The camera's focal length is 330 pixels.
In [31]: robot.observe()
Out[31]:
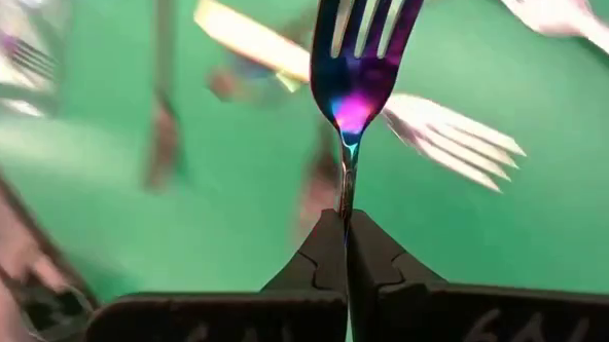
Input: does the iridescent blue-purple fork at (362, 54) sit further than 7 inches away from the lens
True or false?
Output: false
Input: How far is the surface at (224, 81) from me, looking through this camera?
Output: ~9.6 inches
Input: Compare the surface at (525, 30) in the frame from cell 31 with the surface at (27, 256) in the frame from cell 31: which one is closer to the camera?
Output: the surface at (525, 30) in the frame from cell 31
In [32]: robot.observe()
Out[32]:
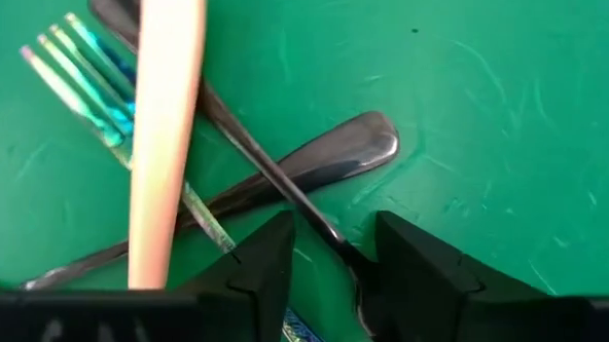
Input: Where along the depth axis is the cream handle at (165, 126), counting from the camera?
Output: ~3.2 inches
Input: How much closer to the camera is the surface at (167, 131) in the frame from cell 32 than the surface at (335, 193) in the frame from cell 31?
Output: 4.9 inches
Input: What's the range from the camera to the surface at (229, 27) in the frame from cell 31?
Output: ~9.5 inches
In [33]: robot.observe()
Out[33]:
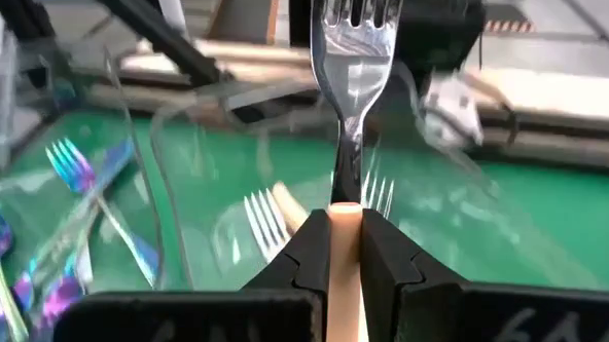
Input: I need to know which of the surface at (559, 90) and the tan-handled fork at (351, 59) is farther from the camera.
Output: the surface at (559, 90)
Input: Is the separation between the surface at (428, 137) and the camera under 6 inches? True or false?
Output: false
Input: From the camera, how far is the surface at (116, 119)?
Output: ~13.8 inches
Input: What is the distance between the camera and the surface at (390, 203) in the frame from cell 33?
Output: ~11.1 inches
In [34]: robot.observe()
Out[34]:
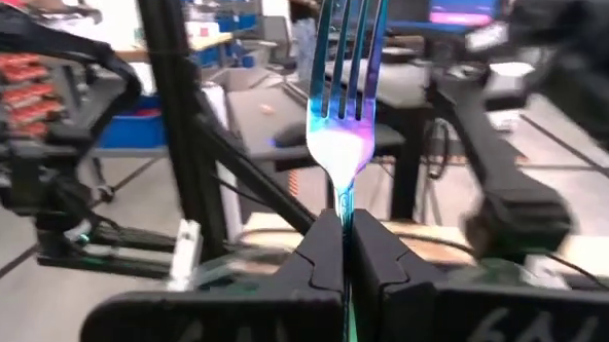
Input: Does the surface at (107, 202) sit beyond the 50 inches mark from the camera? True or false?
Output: true
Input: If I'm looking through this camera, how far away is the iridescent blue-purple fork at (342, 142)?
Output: ~4.7 inches
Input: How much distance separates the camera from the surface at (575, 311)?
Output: ~1.3 inches
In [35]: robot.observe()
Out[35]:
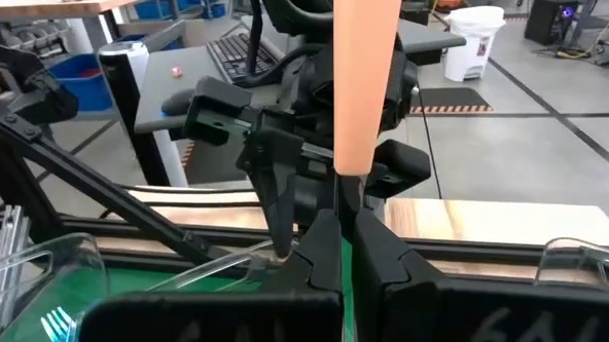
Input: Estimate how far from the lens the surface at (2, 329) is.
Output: ~14.7 inches
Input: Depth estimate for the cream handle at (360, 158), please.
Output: ~3.9 inches
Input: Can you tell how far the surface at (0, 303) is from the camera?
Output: ~14.8 inches
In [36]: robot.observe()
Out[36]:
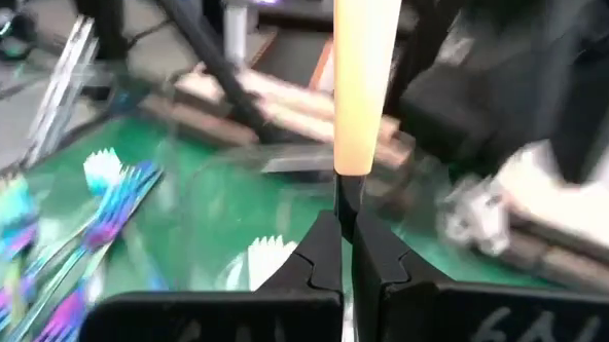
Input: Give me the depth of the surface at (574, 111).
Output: ~5.9 inches
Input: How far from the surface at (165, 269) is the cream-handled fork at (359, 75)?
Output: ~9.4 inches
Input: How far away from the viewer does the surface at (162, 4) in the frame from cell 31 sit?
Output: ~10.7 inches
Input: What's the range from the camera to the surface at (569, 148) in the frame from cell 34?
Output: ~116.4 inches
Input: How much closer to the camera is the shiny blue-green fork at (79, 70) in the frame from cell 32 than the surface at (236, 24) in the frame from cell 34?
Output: 153.1 inches
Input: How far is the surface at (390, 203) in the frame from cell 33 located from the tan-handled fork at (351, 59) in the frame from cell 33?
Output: ~7.8 inches
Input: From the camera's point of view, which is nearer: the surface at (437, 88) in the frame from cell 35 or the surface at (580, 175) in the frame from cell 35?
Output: the surface at (580, 175) in the frame from cell 35
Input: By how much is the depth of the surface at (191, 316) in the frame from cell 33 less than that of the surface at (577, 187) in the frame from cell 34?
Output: 90.8 inches
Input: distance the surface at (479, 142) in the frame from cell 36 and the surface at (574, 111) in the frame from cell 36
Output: ~3.5 inches
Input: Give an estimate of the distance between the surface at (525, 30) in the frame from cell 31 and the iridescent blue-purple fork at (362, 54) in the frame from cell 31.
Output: ~4.7 inches
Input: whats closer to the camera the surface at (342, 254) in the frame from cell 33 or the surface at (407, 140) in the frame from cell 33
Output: the surface at (342, 254) in the frame from cell 33
